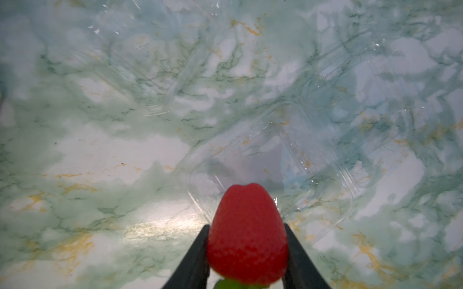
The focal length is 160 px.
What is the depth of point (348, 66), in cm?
15.9
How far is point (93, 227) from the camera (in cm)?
13.7
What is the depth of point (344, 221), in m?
0.162
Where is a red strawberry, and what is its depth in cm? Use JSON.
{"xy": [248, 240], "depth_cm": 7.1}
